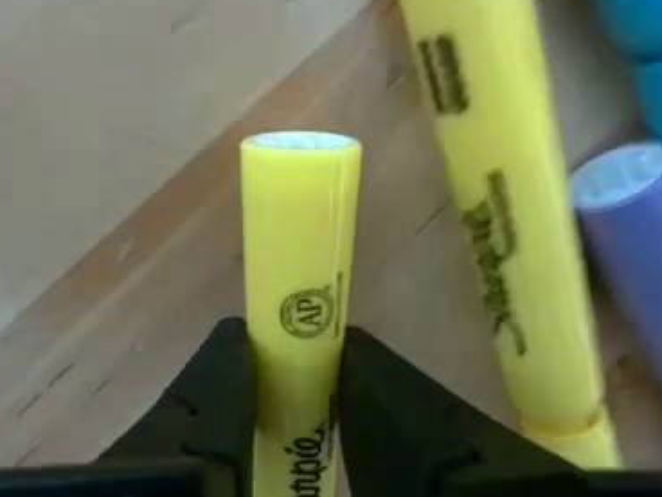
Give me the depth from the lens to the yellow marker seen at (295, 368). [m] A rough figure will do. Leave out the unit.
0.09

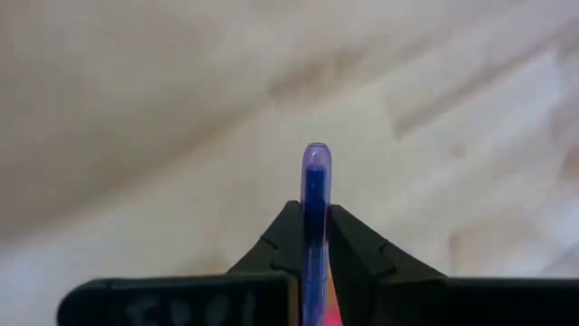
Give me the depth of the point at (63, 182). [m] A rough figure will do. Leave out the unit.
0.13

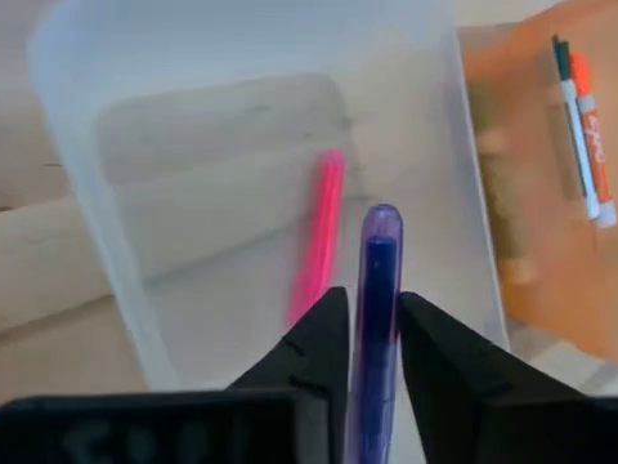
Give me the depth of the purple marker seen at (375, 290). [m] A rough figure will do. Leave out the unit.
0.10

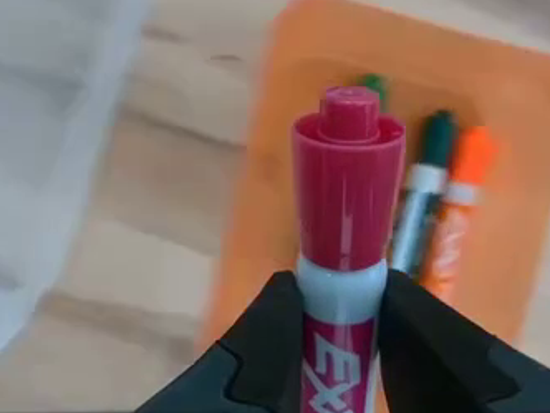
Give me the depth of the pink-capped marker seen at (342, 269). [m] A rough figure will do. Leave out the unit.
0.09

